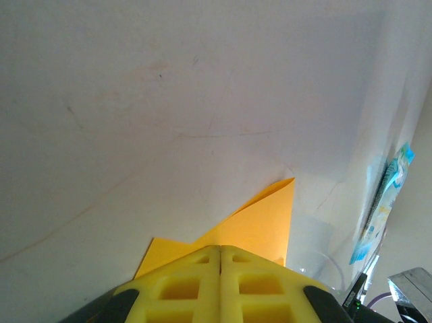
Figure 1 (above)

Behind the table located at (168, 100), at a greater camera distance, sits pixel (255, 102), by 26 millimeters.
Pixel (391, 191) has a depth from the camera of 343 millimeters.
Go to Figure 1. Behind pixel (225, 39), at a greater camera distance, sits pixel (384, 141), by 225 millimeters.
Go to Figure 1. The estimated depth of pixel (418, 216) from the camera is 589 millimeters.
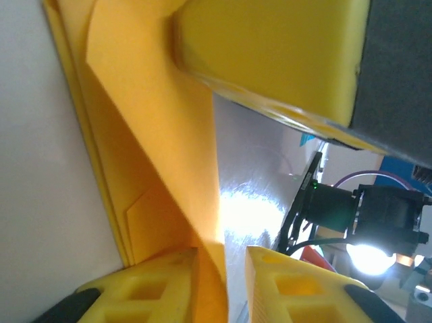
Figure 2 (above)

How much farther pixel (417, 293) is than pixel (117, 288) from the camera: 414 millimeters.
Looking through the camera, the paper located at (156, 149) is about 65 millimeters away.
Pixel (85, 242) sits 61 millimeters from the camera.
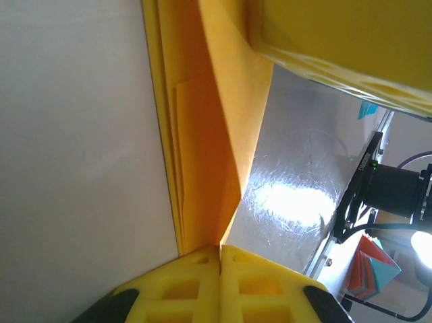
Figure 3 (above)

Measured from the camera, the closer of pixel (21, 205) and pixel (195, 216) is pixel (21, 205).
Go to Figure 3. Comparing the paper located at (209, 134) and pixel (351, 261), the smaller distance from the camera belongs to the paper located at (209, 134).
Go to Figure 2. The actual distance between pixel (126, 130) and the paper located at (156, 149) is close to 9 millimeters.
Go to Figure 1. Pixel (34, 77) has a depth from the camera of 42 millimeters.
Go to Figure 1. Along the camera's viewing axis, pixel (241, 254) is 83 millimeters out.
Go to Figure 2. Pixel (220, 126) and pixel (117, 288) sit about 69 millimeters from each other.
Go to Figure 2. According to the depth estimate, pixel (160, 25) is 60 millimeters from the camera.
